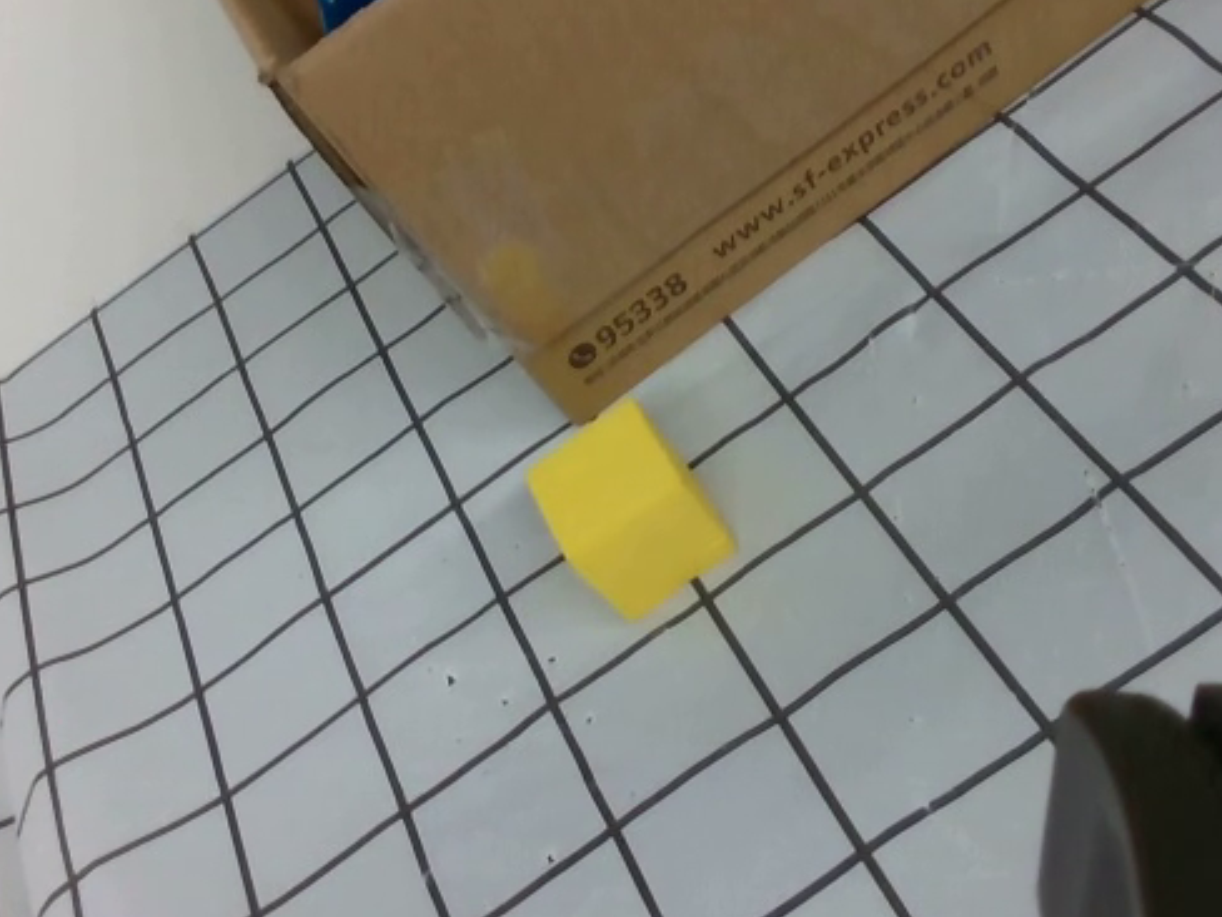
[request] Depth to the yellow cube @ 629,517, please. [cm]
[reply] Its depth is about 37.6cm.
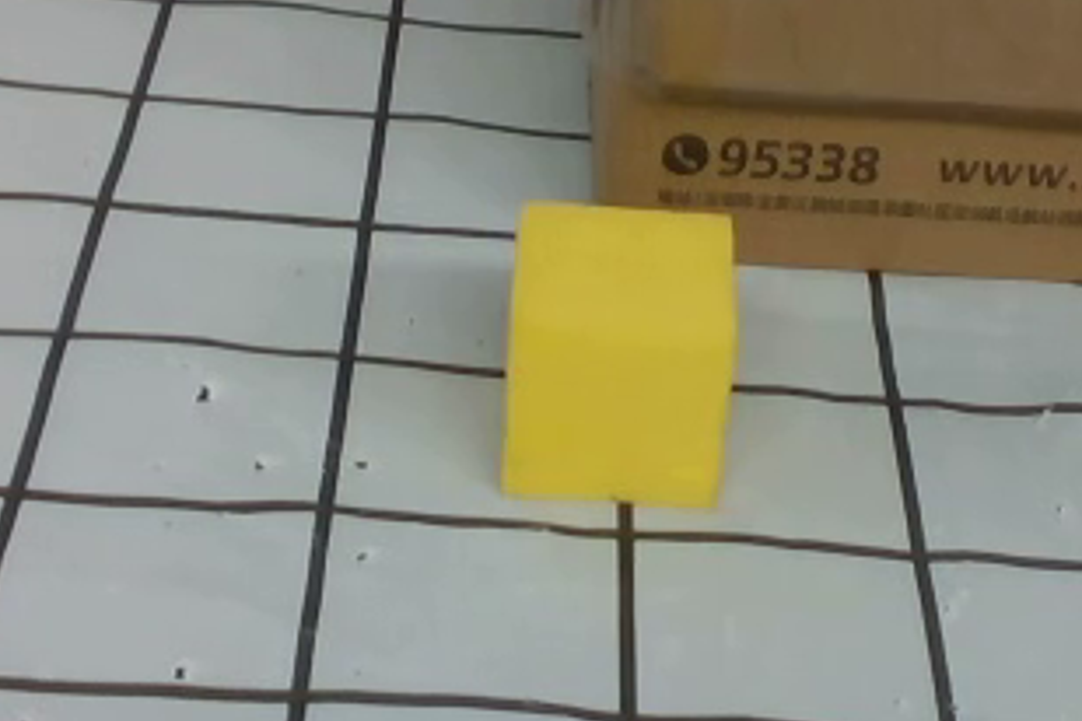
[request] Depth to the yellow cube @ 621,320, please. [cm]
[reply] Its depth is about 33.0cm.
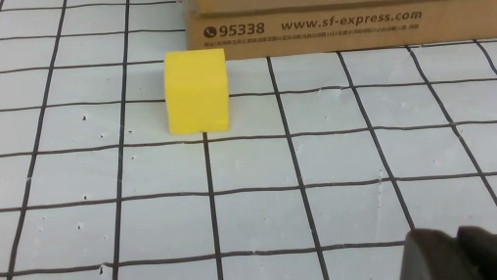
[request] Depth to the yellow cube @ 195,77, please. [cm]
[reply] Its depth is about 33.1cm.
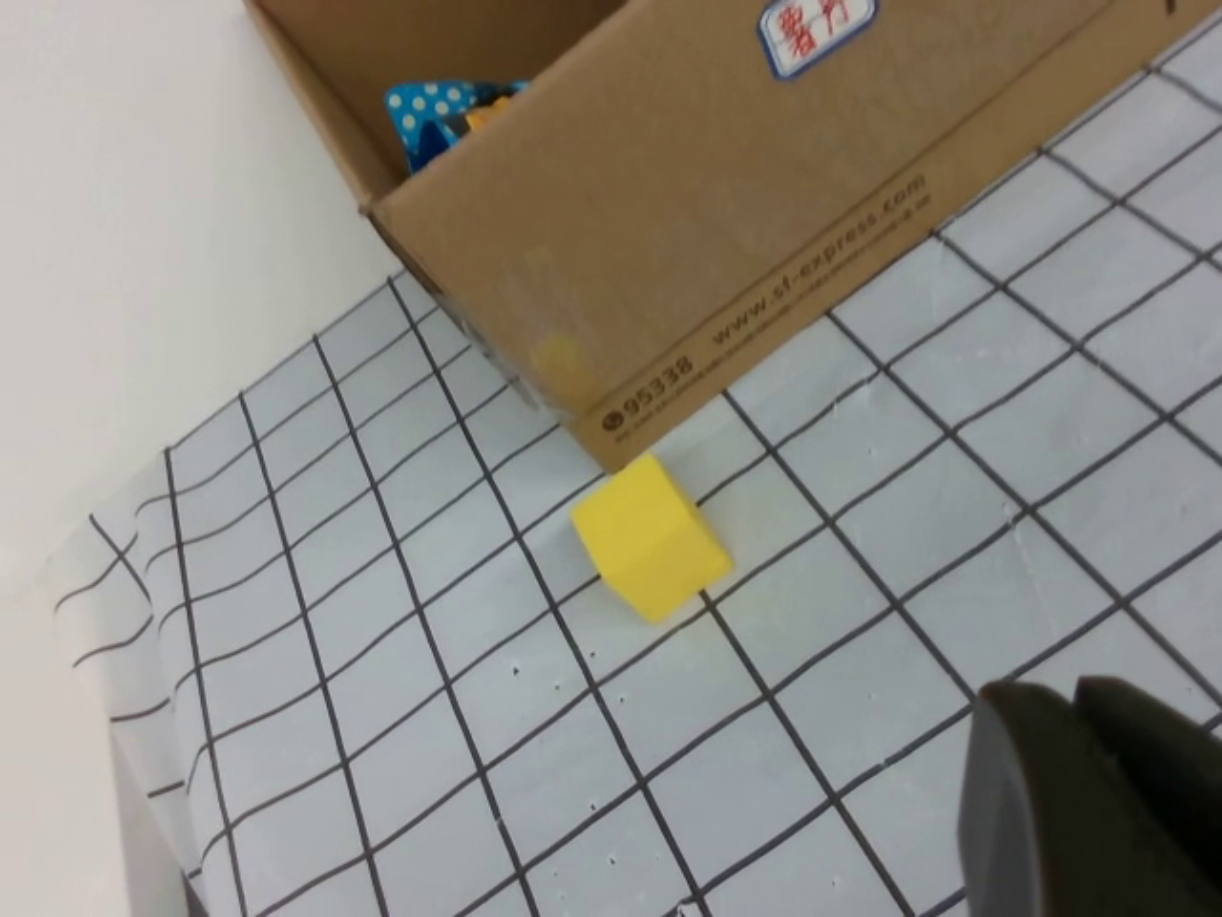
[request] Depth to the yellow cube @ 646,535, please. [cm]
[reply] Its depth is about 37.3cm.
